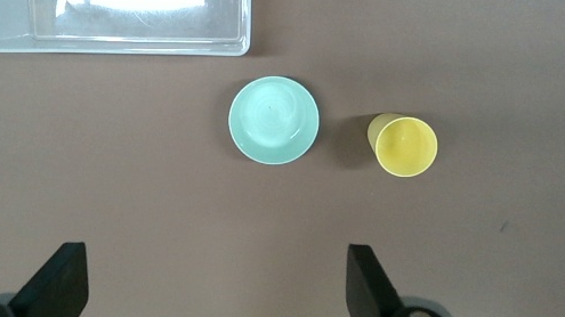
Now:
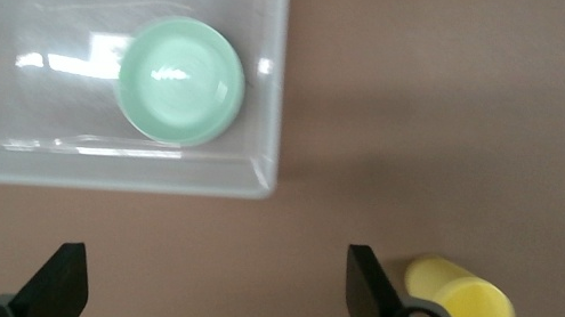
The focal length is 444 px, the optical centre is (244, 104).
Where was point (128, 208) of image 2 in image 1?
[151, 83]
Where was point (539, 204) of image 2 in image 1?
[477, 70]
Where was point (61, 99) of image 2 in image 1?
[95, 2]
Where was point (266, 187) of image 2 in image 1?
[246, 49]
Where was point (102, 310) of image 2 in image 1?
[137, 161]
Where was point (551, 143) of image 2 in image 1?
[487, 19]
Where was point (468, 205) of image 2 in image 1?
[417, 73]
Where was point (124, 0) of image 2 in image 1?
out of view
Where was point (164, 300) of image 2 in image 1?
[183, 152]
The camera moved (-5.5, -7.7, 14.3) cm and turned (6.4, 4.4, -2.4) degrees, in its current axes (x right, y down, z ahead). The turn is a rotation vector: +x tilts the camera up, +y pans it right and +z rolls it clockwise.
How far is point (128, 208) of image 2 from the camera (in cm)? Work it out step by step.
Match in image 1: (151, 83)
Lens distortion: small
Without the rotation = (151, 83) rotated by (-6.4, -4.4, 2.4) degrees = (115, 128)
Shift in y = 128 − 208 = -80 px
Pixels from centre = 128 − 104 = 24 px
Depth = (focal length × move down − pixels from centre × move ahead) / shift = (444 × (-7.7) − 24 × 14.3) / (-80) = (-3418.8 − 343.2) / (-80) = -3762 / (-80) = 47.0 cm
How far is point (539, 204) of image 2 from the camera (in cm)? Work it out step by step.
Match in image 1: (477, 70)
Lens distortion: small
Without the rotation = (477, 70) rotated by (-6.4, -4.4, 2.4) degrees = (435, 129)
Shift in x = 435 − 539 = -104 px
Pixels from centre = 435 − 244 = 191 px
Depth = (focal length × move right − pixels from centre × move ahead) / shift = (444 × (-5.5) − 191 × 14.3) / (-104) = (-2442 − 2731.3) / (-104) = -5173.3 / (-104) = 49.7 cm
